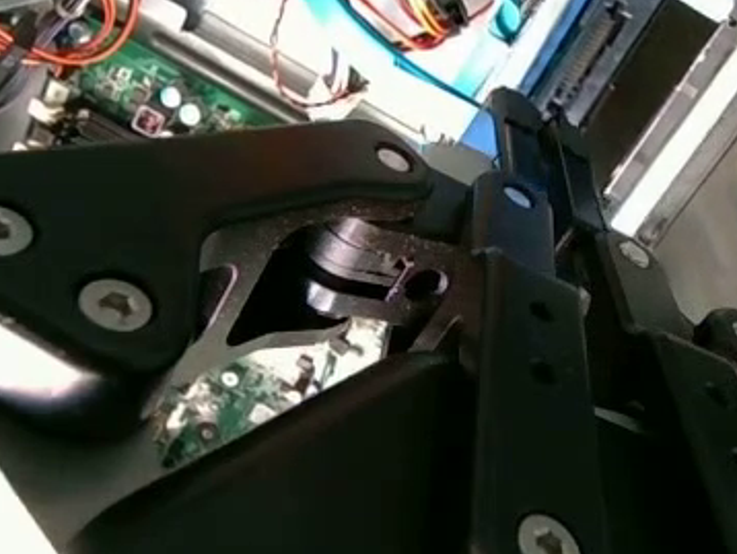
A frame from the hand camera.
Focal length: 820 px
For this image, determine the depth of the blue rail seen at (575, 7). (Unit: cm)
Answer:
16.4cm
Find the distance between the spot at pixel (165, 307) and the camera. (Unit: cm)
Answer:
7.7cm
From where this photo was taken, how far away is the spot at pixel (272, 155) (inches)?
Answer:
4.0in
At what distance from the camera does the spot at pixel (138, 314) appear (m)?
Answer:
0.075m
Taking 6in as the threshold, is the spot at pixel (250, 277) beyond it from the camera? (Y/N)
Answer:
N
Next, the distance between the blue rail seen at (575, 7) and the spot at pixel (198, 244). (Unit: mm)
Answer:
113mm
